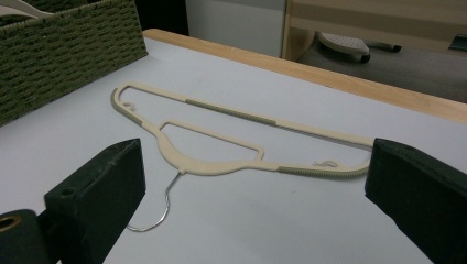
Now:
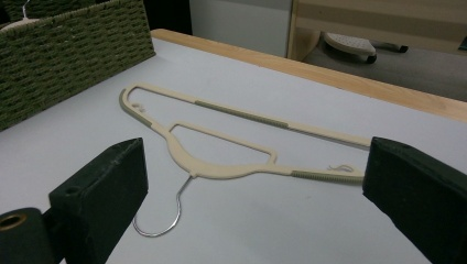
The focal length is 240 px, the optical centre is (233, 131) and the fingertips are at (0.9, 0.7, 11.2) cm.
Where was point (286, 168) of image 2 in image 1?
[273, 164]
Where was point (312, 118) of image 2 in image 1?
[300, 115]
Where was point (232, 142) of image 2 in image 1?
[222, 139]
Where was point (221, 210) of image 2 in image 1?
[209, 205]
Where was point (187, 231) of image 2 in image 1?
[176, 226]
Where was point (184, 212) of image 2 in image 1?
[172, 208]
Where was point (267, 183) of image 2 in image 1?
[254, 178]
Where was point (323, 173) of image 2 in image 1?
[308, 168]
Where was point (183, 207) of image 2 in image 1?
[171, 202]
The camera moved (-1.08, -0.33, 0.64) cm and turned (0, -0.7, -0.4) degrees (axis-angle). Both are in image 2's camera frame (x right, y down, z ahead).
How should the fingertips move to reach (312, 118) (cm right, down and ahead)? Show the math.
Match in image 1: (300, 115)
Lens distortion: small
With the camera's turn undone = (300, 115) rotated by (0, 0.7, 0.4) degrees = (303, 115)
Disparity in x = 303 - 312 = -9 px, too small to triangulate
Depth by eye ≈ 33.9 cm
Right of the camera = (x - centre x) × depth / focal length = (312 - 233) × 33.9 / 240 = 11.2 cm
Down from the camera = (y - centre y) × depth / focal length = (118 - 131) × 33.9 / 240 = -1.8 cm
Offset = (right, down, depth) - fingertips = (11.2, -1.8, 33.9) - (0.9, 0.7, 11.2) = (10.3, -2.5, 22.7) cm
If I closed now, would that point be between the fingertips? no
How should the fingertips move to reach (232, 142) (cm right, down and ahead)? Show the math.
Match in image 1: (222, 139)
Lens distortion: small
With the camera's turn undone = (222, 139) rotated by (0, 0.7, 0.4) degrees = (225, 139)
Disparity in x = 225 - 232 = -7 px, too small to triangulate
Depth by eye ≈ 31.1 cm
Right of the camera = (x - centre x) × depth / focal length = (232 - 233) × 31.1 / 240 = -0.1 cm
Down from the camera = (y - centre y) × depth / focal length = (142 - 131) × 31.1 / 240 = 1.4 cm
Offset = (right, down, depth) - fingertips = (-0.1, 1.4, 31.1) - (0.9, 0.7, 11.2) = (-1.0, 0.7, 19.9) cm
If I closed now, would that point be between the fingertips? no
